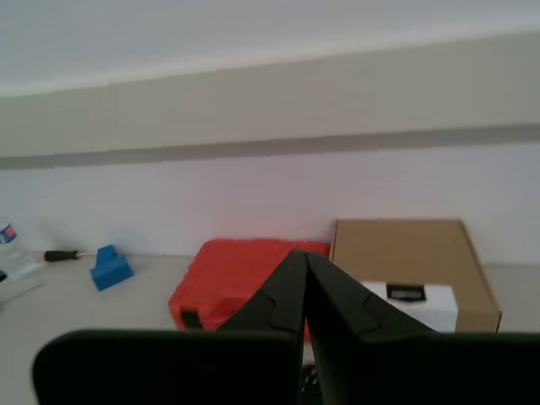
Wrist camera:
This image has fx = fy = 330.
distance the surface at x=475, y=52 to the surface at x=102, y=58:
54.9cm
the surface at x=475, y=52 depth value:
38.7cm
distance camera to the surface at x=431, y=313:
44.1cm
